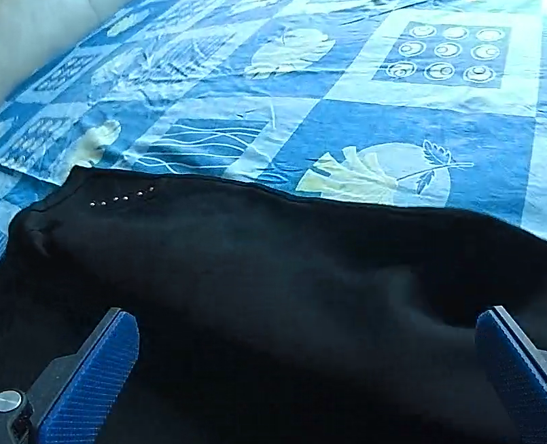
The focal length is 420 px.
Input: distance from camera to the spot at pixel (x=192, y=390)?
(a) 0.12 metres
(b) 0.24 metres
Output: (b) 0.24 metres
Input: Need depth of the spot at pixel (x=153, y=297) from the camera.
(a) 0.18 metres
(b) 0.28 metres
Output: (b) 0.28 metres
Input: what is distance of the spot at pixel (x=276, y=269) to the camera
(a) 0.27 metres
(b) 0.14 metres
(c) 0.07 metres
(d) 0.53 metres
Output: (a) 0.27 metres
Input: Give me the difference in range between the spot at pixel (x=84, y=95) and the spot at pixel (x=187, y=286), the first being farther.
(a) 0.22 metres
(b) 0.47 metres
(c) 0.69 metres
(d) 0.33 metres
Output: (b) 0.47 metres
Input: What is the distance between the camera and the spot at pixel (x=262, y=123)?
(a) 0.20 metres
(b) 0.64 metres
(c) 0.44 metres
(d) 0.30 metres
Output: (c) 0.44 metres
Input: How far does the spot at pixel (x=12, y=302) lie from the point of view of this shot?
(a) 0.36 metres
(b) 0.19 metres
Output: (a) 0.36 metres
